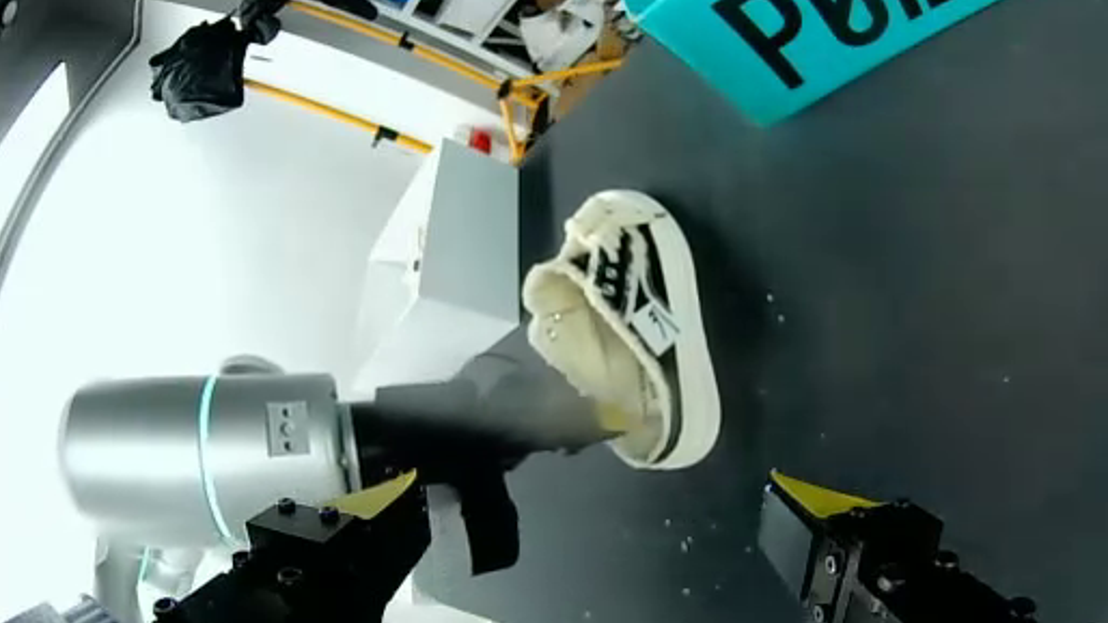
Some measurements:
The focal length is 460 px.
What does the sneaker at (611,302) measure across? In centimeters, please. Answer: 12.7 cm
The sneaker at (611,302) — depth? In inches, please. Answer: 12.0 in
